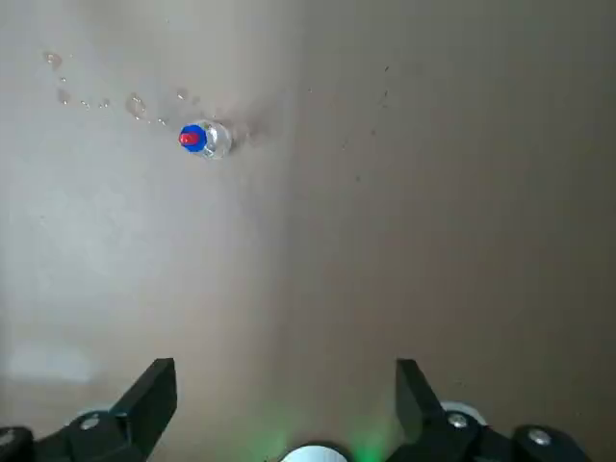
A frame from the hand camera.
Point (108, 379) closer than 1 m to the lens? Yes.
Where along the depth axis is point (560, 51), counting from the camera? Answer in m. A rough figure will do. It's about 0.55 m away.
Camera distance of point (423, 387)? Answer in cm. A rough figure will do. Roughly 11 cm from the viewpoint.
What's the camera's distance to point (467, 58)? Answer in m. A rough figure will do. Close to 0.56 m.
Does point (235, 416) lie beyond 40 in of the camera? No.
